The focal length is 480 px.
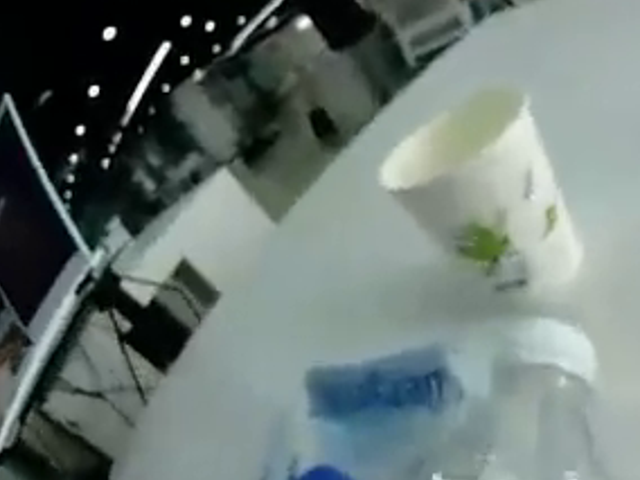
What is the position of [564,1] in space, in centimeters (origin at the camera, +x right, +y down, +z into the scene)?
(35.6, -41.1, 64.1)

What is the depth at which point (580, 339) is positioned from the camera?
4.79 inches

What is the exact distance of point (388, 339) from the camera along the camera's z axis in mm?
251

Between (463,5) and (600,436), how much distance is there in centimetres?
282.4

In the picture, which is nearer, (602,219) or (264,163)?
(602,219)

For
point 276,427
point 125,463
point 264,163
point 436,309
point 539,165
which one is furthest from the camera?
point 264,163

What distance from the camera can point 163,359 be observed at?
1.742m

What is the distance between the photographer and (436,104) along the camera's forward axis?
54.8 cm

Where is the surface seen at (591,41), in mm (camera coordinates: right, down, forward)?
(257, -218, 406)

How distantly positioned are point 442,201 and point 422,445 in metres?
0.090

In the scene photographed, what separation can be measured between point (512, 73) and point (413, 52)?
249.2cm

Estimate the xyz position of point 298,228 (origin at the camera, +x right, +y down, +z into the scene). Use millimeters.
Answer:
(-24, -12, 521)

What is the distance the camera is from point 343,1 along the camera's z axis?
304.7 centimetres

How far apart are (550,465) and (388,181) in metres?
0.132

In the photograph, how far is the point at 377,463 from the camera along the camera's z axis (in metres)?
0.171

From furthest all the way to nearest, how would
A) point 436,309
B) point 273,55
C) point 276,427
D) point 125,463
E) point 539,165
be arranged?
point 273,55, point 125,463, point 276,427, point 436,309, point 539,165

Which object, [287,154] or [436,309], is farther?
[287,154]

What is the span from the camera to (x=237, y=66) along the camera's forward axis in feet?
15.638

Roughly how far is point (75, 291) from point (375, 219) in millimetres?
340

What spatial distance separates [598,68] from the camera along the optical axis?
34.1cm

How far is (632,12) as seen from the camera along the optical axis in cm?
41.5

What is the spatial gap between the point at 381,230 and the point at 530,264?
0.620 feet

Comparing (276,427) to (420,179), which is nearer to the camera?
(420,179)
